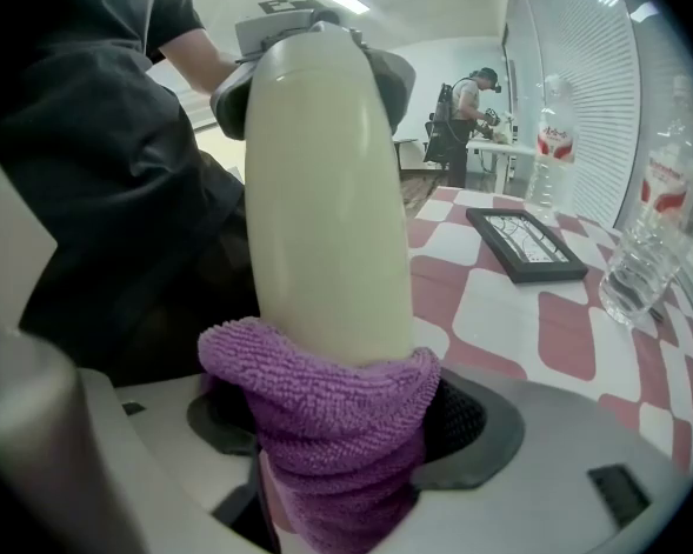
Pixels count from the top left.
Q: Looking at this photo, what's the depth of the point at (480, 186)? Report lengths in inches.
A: The depth is 80.0 in.
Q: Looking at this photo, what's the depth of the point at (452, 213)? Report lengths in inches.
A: The depth is 10.4 in.
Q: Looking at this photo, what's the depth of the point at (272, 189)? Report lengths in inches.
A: The depth is 2.6 in.
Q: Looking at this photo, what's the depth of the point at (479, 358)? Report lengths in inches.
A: The depth is 4.1 in.
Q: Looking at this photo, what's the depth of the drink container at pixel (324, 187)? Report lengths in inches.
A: The depth is 2.5 in.
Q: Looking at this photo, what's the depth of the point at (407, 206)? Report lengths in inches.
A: The depth is 81.5 in.
